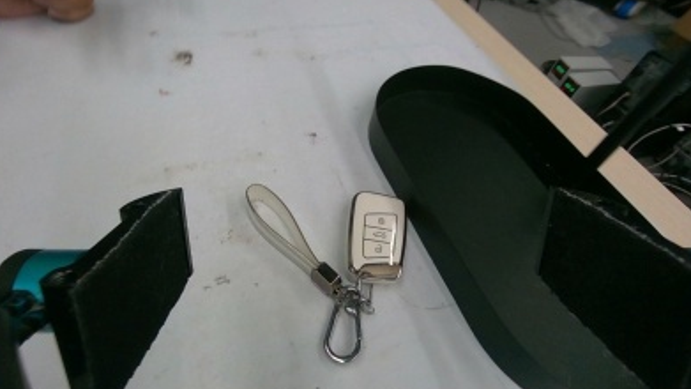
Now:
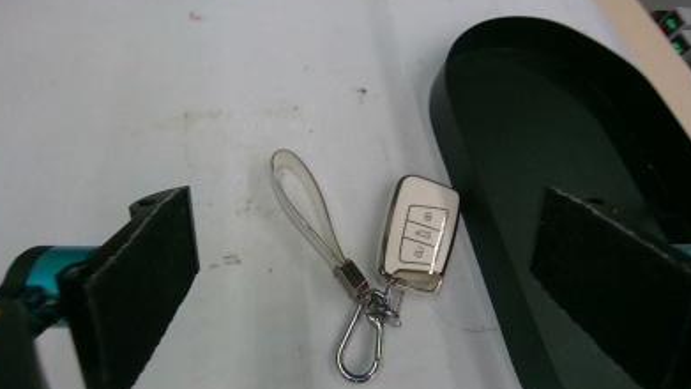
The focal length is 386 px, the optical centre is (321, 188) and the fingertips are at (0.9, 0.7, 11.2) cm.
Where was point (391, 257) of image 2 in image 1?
[356, 255]
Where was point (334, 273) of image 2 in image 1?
[311, 277]
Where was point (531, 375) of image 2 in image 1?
[487, 335]
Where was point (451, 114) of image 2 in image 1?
[388, 144]
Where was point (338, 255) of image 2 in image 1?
[313, 260]
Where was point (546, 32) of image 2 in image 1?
[450, 76]
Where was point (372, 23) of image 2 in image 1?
[312, 83]
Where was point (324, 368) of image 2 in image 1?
[315, 357]
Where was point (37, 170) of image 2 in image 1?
[36, 228]
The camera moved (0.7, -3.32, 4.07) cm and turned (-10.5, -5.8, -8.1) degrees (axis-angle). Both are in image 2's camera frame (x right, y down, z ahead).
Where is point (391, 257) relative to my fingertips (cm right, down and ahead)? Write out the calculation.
Same point in image 1: (356, 255)
Lens distortion: small
With the camera's turn undone = (356, 255) rotated by (10.5, 5.8, 8.1) degrees = (390, 191)
Parallax in y = 191 − 257 = -66 px
Pixels from centre = 191 − 188 = 3 px
Depth = (focal length × move down − pixels from centre × move ahead) / parallax = (386 × (-3.32) − 3 × 4.07) / (-66) = (-1281.52 − 12.21) / (-66) = -1293.73 / (-66) = 19.6 cm
Right of the camera = (x − centre x) × depth / focal length = (391 − 321) × 19.6 / 386 = 3.6 cm
Down from the camera = (y − centre y) × depth / focal length = (257 − 188) × 19.6 / 386 = 3.5 cm
From the fingertips = (right, down, depth) − fingertips = (3.6, 3.5, 19.6) − (0.9, 0.7, 11.2) = (2.7, 2.8, 8.4) cm
Would the fingertips close on that exact spot? no
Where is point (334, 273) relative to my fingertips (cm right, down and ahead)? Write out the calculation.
Same point in image 1: (311, 277)
Lens distortion: small
With the camera's turn undone = (311, 277) rotated by (10.5, 5.8, 8.1) degrees = (343, 205)
Parallax in y = 205 − 273 = -68 px
Pixels from centre = 205 − 188 = 17 px
Depth = (focal length × move down − pixels from centre × move ahead) / parallax = (386 × (-3.32) − 17 × 4.07) / (-68) = (-1281.52 − 69.19) / (-68) = -1350.71 / (-68) = 19.9 cm
Right of the camera = (x − centre x) × depth / focal length = (334 − 321) × 19.9 / 386 = 0.7 cm
Down from the camera = (y − centre y) × depth / focal length = (273 − 188) × 19.9 / 386 = 4.4 cm
From the fingertips = (right, down, depth) − fingertips = (0.7, 4.4, 19.9) − (0.9, 0.7, 11.2) = (-0.2, 3.7, 8.7) cm
Would the fingertips close on that exact spot? no
